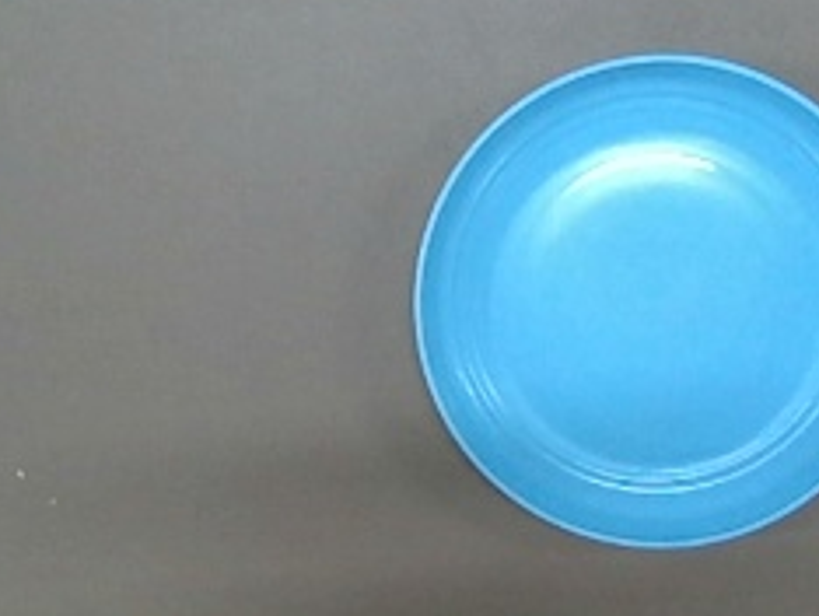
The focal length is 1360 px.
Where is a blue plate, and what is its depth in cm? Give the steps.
Position in the image: (670, 302)
Edges: (663, 57), (663, 547)
Span in pixels = 547 - 57 = 490 px
Real span ~ 19.7 cm
Distance from the camera = focal length * real span / span in pixels = 1360 * 19.7 / 490 = 54.7 cm
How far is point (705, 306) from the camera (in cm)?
55.6
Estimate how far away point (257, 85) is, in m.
0.557
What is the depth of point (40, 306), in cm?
56.8
